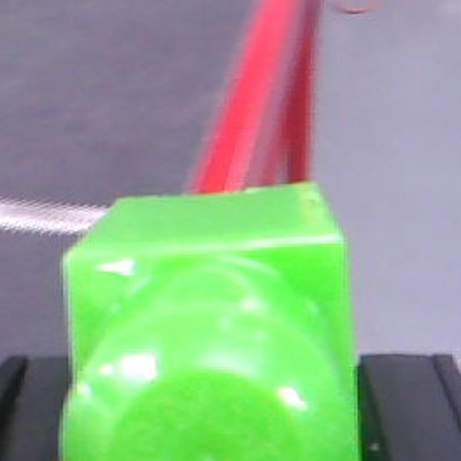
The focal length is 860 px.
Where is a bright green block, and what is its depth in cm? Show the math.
Location: (209, 433)
Opposite edges: (63, 417), (355, 400)
Size in pixels = √((355 - 63)² + (417 - 400)²) = 292 px
True size ≈ 3.1 cm
Depth = focal length × true size / size in pixels = 860 × 3.1 / 292 = 9.1 cm
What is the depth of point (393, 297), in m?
1.627
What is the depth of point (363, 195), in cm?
185.0
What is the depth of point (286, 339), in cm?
9.3
